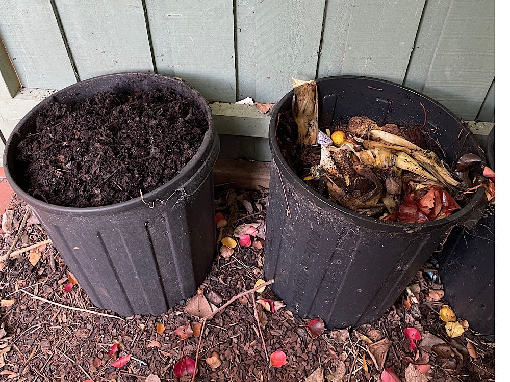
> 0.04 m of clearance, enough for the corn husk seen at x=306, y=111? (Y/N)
N.
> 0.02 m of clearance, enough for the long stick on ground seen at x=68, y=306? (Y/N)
Y.
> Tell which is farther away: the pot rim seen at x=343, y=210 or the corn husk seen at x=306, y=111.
The corn husk.
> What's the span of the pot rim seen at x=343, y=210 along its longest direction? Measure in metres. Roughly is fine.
About 0.4 m.
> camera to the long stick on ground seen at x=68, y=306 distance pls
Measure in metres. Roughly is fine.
About 1.3 m.
